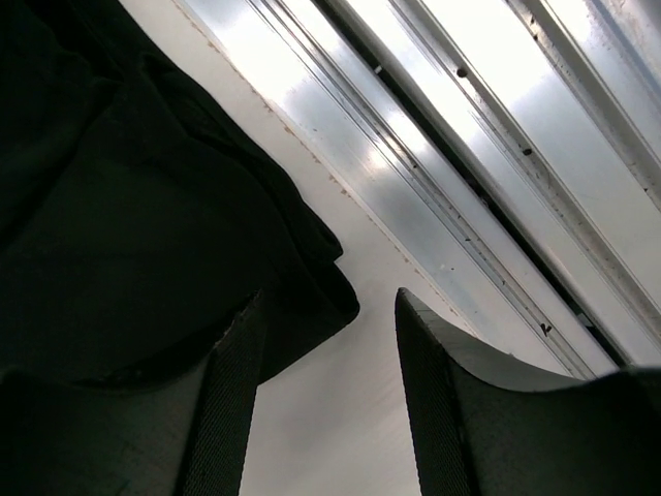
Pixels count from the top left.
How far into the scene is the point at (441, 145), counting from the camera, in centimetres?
15.4
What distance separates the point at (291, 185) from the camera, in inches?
5.9
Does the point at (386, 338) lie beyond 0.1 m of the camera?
Yes
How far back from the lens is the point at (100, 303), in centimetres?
16.8
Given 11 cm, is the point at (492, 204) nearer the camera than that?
No
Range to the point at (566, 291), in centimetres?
16.8
